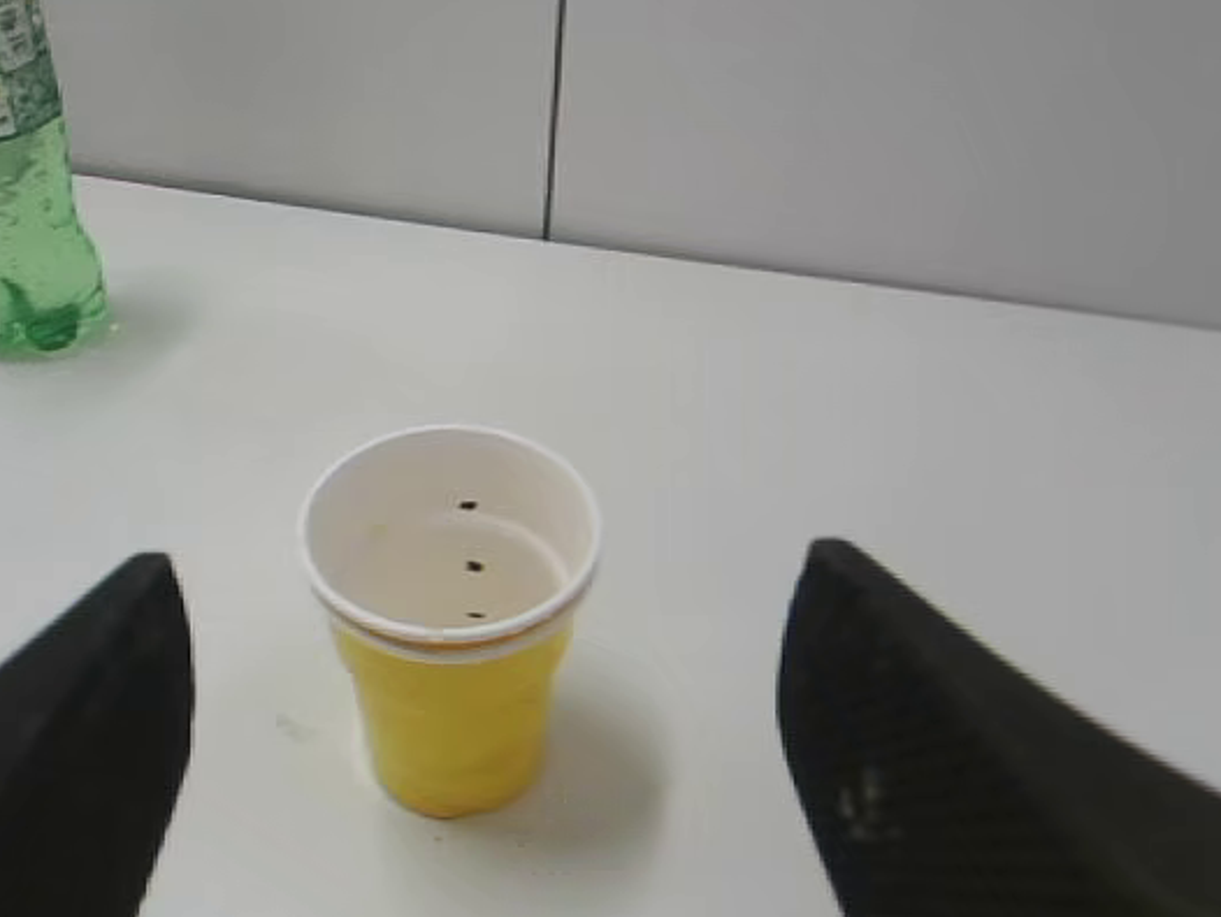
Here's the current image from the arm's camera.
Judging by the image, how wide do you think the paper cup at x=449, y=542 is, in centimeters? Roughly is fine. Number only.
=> 6
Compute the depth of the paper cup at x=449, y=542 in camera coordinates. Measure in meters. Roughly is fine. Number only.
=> 0.30
